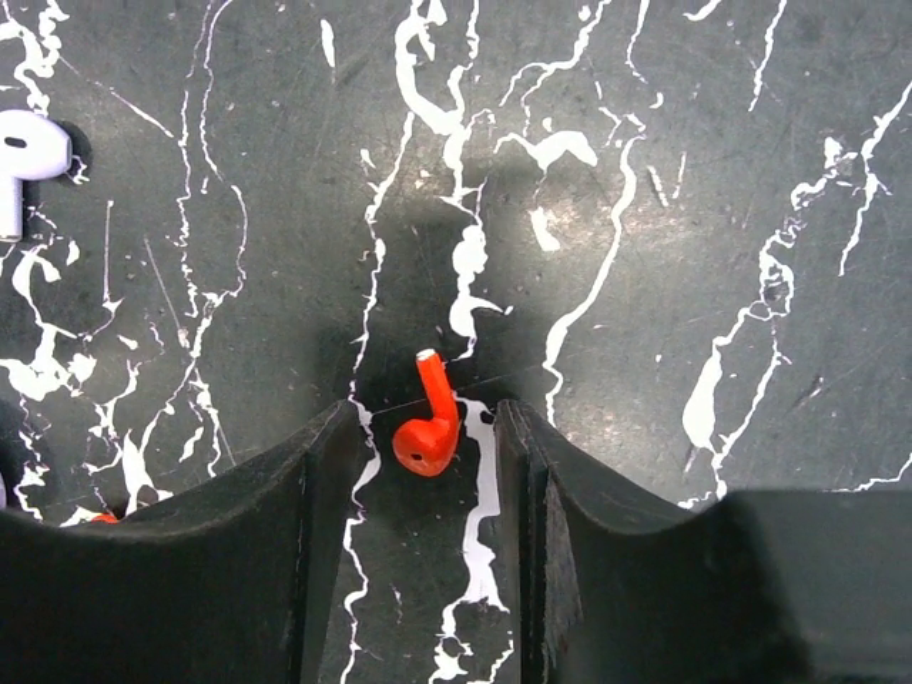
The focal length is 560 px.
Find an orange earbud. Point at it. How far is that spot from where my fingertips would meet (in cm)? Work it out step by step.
Where the fingertips would meet: pixel (426, 410), depth: about 14.9 cm
Orange earbud: pixel (422, 442), depth: about 14.3 cm
Forward = object depth - fingertip depth = 14.3 - 14.9 = -0.6 cm
Right of the fingertips: about -0.1 cm
Down from the fingertips: about 0.7 cm
Total distance = sqrt(forward^2 + right^2 + down^2) = sqrt((-0.6)^2 + (-0.1)^2 + 0.7^2) = 0.9 cm
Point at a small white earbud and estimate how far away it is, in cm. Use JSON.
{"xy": [36, 148], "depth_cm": 13.1}
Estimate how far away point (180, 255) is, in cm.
14.5
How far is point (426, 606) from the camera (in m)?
0.17
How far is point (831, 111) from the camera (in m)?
0.14
